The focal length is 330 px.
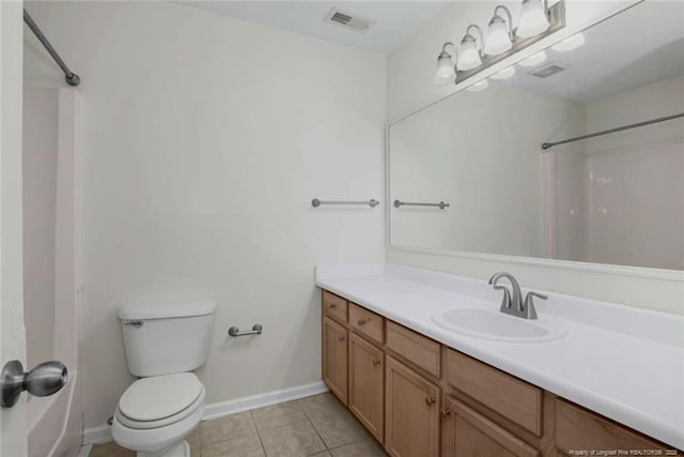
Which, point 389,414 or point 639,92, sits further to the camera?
point 389,414

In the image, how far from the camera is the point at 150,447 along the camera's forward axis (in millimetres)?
1319

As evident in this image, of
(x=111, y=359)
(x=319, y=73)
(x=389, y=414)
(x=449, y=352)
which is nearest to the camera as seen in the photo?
(x=449, y=352)

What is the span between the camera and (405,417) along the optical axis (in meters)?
1.40

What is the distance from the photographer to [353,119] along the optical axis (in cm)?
239

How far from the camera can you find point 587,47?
1311 mm

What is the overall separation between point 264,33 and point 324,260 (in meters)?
1.53

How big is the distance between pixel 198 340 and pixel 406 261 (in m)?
1.39

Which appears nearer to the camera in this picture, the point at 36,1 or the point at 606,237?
the point at 606,237

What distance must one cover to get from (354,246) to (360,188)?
0.42 meters

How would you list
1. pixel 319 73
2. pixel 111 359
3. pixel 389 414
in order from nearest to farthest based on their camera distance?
pixel 389 414 < pixel 111 359 < pixel 319 73

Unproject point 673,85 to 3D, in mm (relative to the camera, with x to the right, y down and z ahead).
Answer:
(1089, -470, 1083)

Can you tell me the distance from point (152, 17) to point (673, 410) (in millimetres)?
2660

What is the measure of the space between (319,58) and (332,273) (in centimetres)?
149

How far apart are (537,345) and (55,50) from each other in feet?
7.89

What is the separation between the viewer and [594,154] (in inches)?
50.4

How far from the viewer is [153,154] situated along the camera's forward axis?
1.88 m

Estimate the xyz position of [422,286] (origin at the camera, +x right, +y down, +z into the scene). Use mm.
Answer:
(495, 354, 2023)

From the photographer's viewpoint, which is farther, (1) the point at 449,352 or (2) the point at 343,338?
(2) the point at 343,338

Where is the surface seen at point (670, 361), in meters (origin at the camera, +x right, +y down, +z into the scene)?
(0.93, 0.38, 0.94)

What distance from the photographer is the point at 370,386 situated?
65.8 inches

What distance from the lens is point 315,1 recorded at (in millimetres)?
1901

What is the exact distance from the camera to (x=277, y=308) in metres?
2.17
